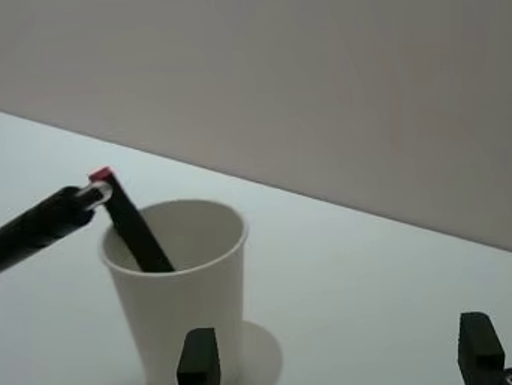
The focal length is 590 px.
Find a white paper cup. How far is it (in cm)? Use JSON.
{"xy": [199, 232], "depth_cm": 39.7}
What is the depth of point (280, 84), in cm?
59.4
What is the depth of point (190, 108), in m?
0.672
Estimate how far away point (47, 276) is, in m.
0.519
